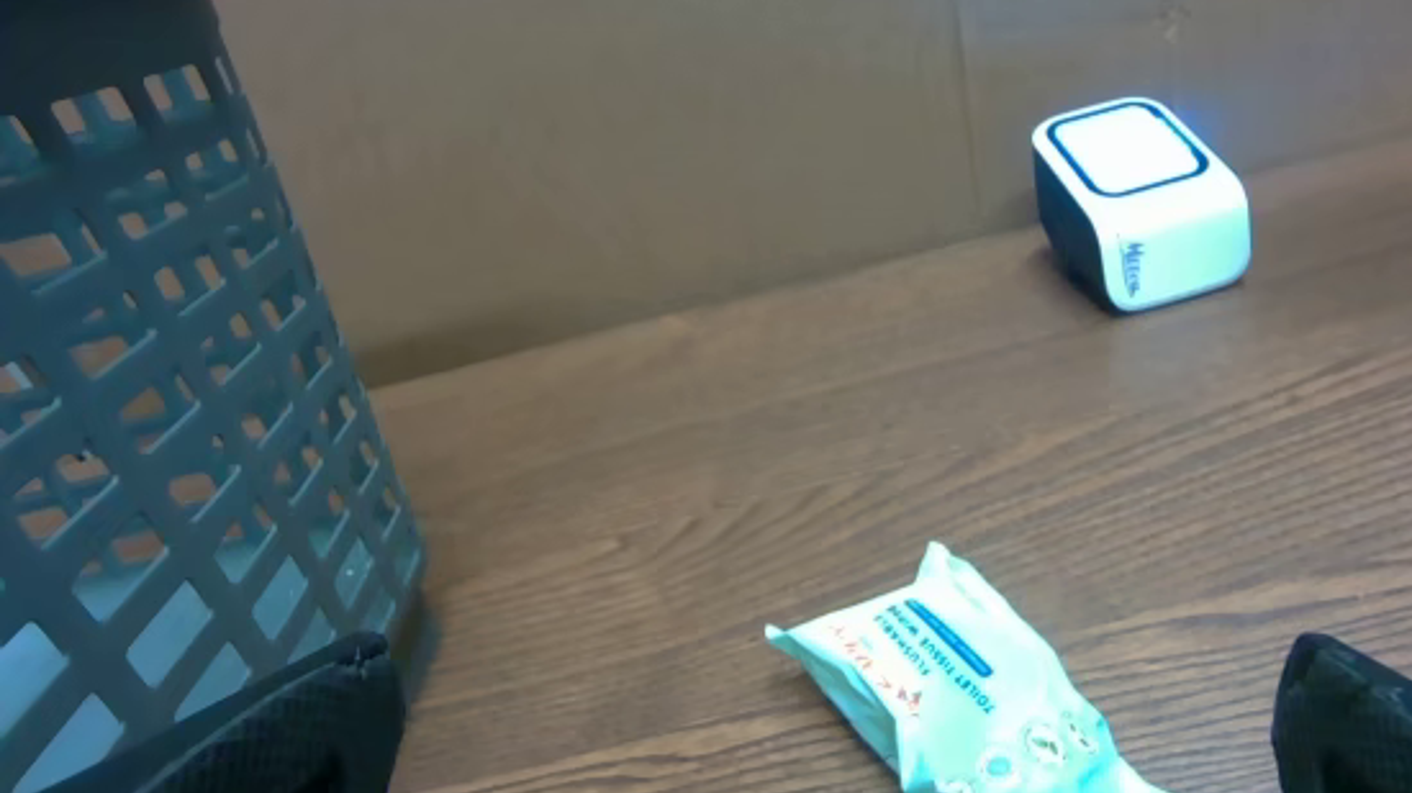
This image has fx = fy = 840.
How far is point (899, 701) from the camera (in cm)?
25.2
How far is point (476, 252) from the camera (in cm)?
60.8
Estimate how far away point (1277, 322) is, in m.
0.441
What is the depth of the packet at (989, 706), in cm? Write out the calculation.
Physical span ≈ 5.9 cm
Edges: (901, 780), (1053, 653)
Span in the image = √((1053 - 901)² + (780 - 653)²) = 198 px
Distance from the camera = focal length · physical span / span in the image = 840 · 5.9 / 198 = 25.0 cm
